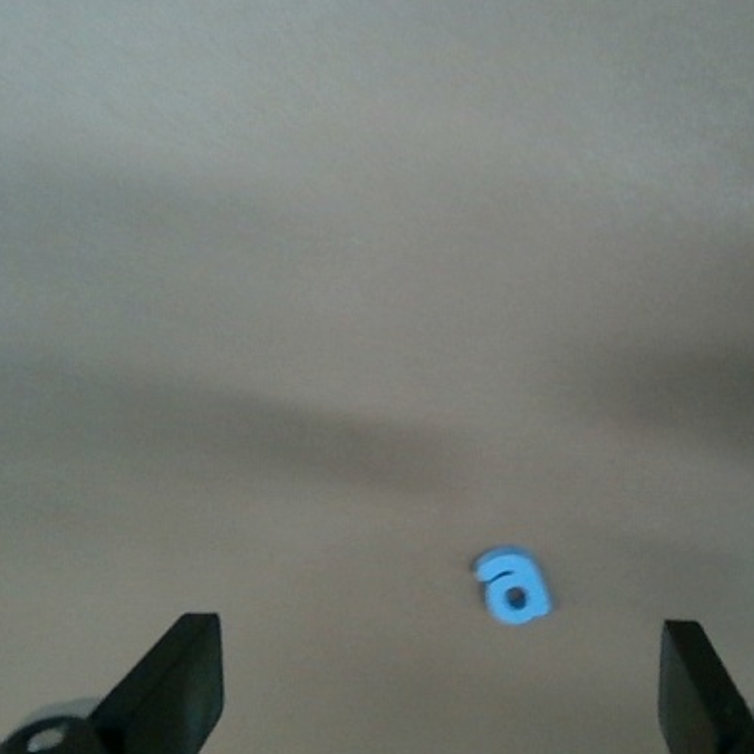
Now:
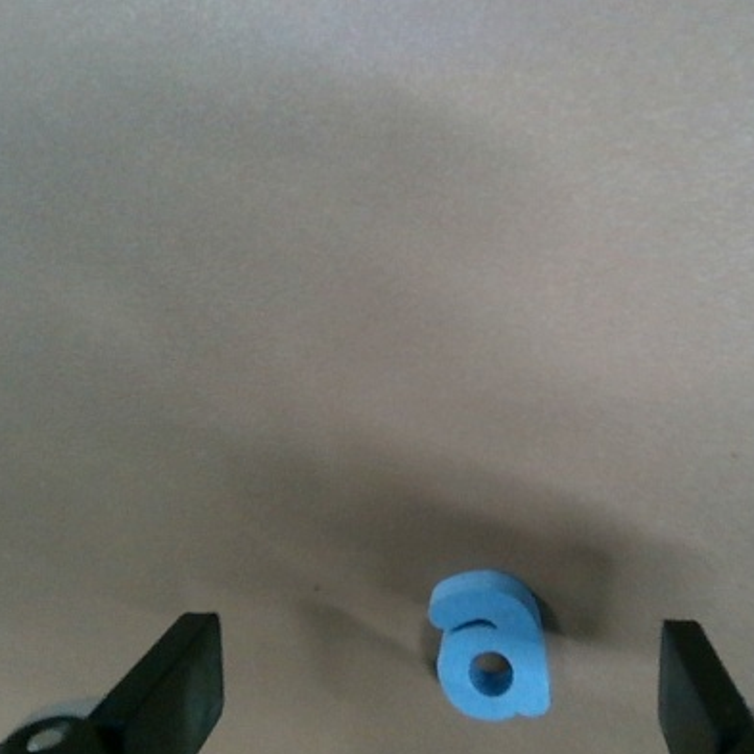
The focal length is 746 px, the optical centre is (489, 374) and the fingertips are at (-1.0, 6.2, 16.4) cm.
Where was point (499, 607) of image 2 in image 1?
[516, 563]
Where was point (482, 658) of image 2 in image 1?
[510, 591]
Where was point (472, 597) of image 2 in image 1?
[499, 562]
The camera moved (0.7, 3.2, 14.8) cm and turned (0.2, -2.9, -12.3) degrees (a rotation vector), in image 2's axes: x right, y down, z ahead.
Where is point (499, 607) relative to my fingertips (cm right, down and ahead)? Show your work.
Same point in image 1: (516, 563)
Lens distortion: small
Corrected for the turn = (516, 563) rotated by (-0.2, 2.9, 12.3) degrees = (512, 572)
Parallax in y = 572 - 607 = -35 px
Pixels from centre = 572 - 374 = 198 px
Depth = (focal length · move down - pixels from centre · move ahead) / parallax = (746 · 3.2 - 198 · 14.8) / (-35) = (2387.2 - 2930.4) / (-35) = -543.2 / (-35) = 15.5 cm
Right of the camera = (x - centre x) · depth / focal length = (499 - 489) · 15.5 / 746 = 0.2 cm
Down from the camera = (y - centre y) · depth / focal length = (607 - 374) · 15.5 / 746 = 4.8 cm
From the fingertips = (right, down, depth) - fingertips = (0.2, 4.8, 15.5) - (-1.0, 6.2, 16.4) = (1.2, -1.4, -0.9) cm
Between the fingers? maybe
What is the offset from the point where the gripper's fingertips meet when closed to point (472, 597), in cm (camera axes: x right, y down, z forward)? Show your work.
Same point in image 1: (499, 562)
Lens distortion: small
Corrected for the turn = (499, 562) rotated by (-0.2, 2.9, 12.3) degrees = (496, 567)
Parallax in y = 567 - 597 = -30 px
Pixels from centre = 567 - 374 = 193 px
Depth = (focal length · move down - pixels from centre · move ahead) / parallax = (746 · 3.2 - 193 · 14.8) / (-30) = (2387.2 - 2856.4) / (-30) = -469.2 / (-30) = 15.6 cm
Right of the camera = (x - centre x) · depth / focal length = (472 - 489) · 15.6 / 746 = -0.4 cm
Down from the camera = (y - centre y) · depth / focal length = (597 - 374) · 15.6 / 746 = 4.7 cm
From the fingertips = (right, down, depth) - fingertips = (-0.4, 4.7, 15.6) - (-1.0, 6.2, 16.4) = (0.6, -1.5, -0.8) cm
Between the fingers? maybe
